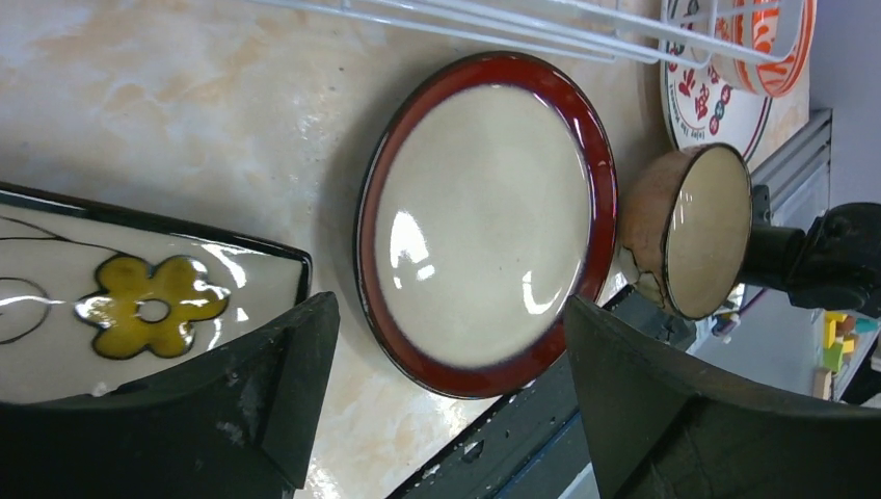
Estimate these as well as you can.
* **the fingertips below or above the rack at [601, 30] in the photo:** below
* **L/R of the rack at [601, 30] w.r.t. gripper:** right
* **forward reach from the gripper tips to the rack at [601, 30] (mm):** 242
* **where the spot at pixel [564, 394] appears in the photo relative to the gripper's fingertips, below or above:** below
